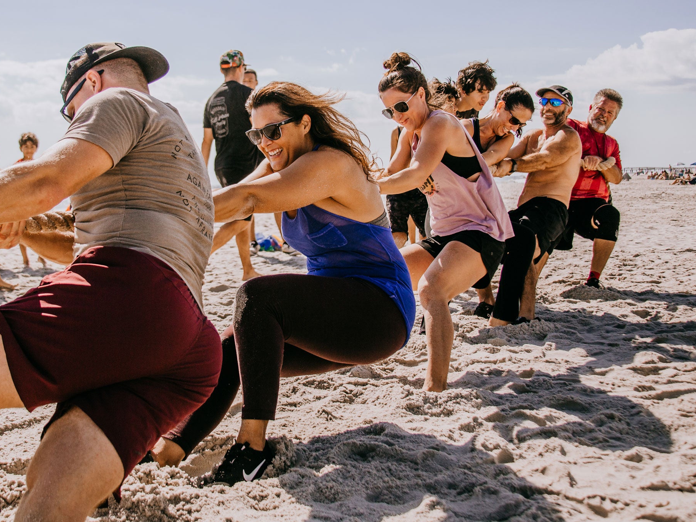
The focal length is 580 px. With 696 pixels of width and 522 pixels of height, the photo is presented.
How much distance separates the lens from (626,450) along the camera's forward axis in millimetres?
2416

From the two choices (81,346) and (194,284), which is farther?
(194,284)

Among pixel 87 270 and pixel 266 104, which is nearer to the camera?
pixel 87 270

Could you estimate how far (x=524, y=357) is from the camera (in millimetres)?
3741

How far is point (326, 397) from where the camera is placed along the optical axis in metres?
3.17

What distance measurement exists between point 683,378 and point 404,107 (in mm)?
2131

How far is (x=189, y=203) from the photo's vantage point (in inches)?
70.9

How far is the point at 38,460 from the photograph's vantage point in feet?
4.51

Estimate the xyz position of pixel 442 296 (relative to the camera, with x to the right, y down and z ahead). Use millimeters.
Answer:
(505, 192, 3217)

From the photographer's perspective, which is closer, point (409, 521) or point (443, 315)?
point (409, 521)

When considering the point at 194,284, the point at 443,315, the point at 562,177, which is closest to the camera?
the point at 194,284

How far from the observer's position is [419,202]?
17.9ft

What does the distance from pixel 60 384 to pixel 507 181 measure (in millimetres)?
56830

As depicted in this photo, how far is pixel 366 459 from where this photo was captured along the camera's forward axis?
2.46 meters

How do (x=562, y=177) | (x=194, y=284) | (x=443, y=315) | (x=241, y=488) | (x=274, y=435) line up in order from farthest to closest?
1. (x=562, y=177)
2. (x=443, y=315)
3. (x=274, y=435)
4. (x=241, y=488)
5. (x=194, y=284)

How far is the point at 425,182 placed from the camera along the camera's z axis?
3662mm

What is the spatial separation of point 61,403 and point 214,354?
0.48 meters

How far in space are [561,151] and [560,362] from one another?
171 centimetres

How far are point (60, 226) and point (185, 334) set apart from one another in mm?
947

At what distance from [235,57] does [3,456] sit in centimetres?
494

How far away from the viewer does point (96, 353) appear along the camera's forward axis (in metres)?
1.48

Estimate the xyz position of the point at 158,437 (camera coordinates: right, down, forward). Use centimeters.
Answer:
(-55, 52, 163)

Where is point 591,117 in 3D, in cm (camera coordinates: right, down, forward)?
(226, -135, 567)
